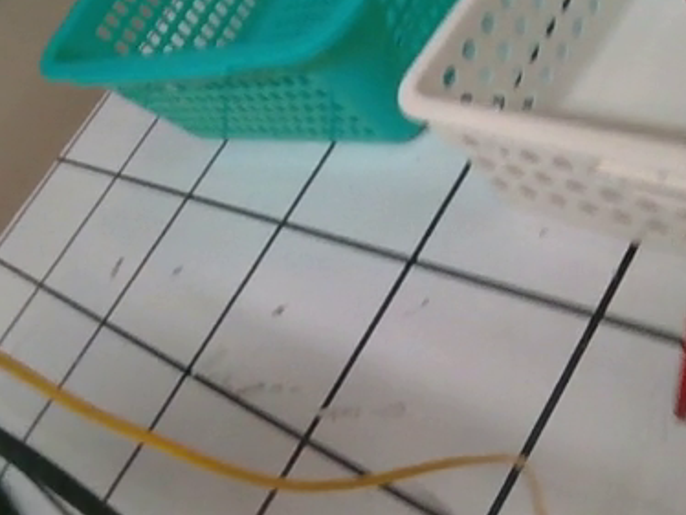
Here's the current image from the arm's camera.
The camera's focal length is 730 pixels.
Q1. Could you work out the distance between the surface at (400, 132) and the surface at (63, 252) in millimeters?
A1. Roughly 292 mm in a straight line.

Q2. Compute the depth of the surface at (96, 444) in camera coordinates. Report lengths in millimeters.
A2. I'd estimate 407 mm.

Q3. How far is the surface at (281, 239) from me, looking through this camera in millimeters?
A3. Maybe 417 mm.

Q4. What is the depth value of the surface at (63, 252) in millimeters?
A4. 546 mm from the camera.

